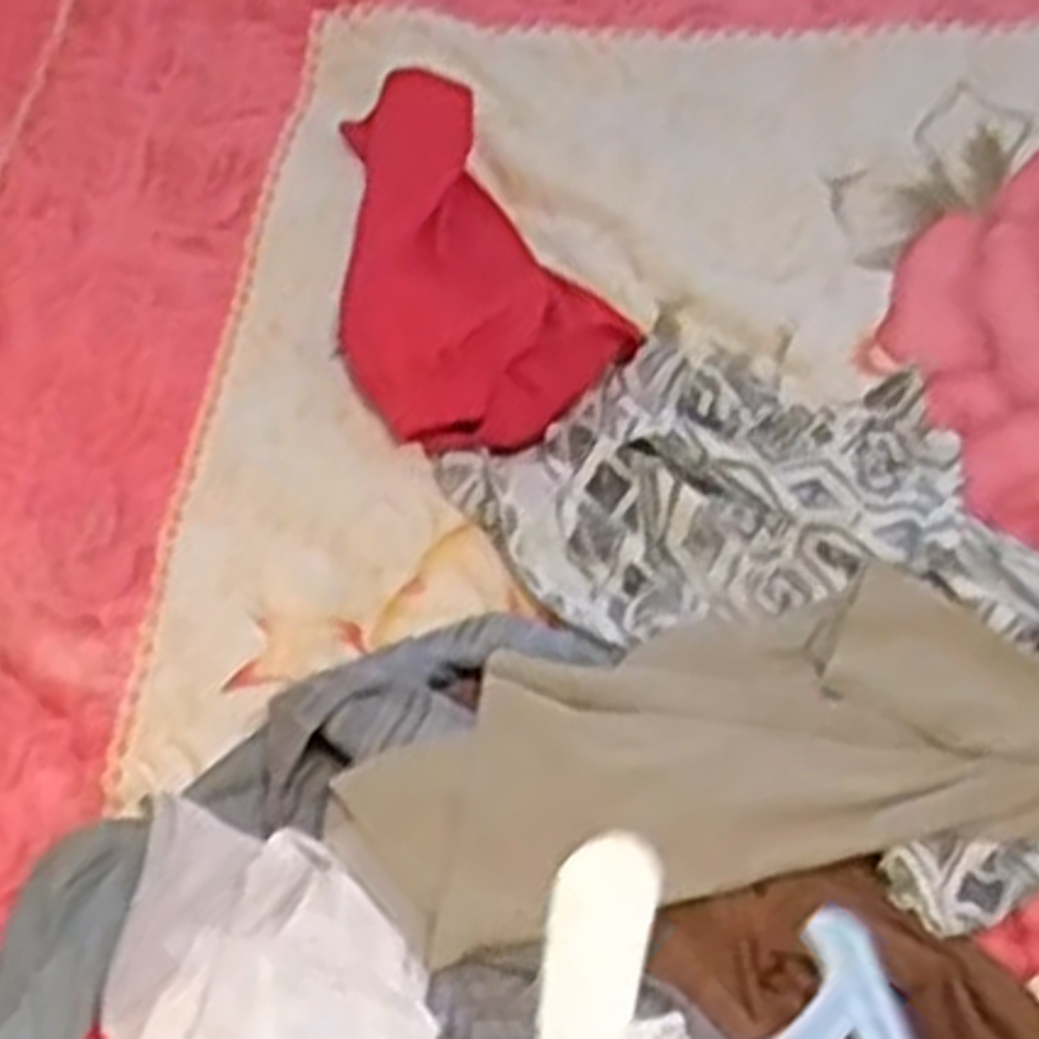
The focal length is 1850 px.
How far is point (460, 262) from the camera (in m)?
1.214
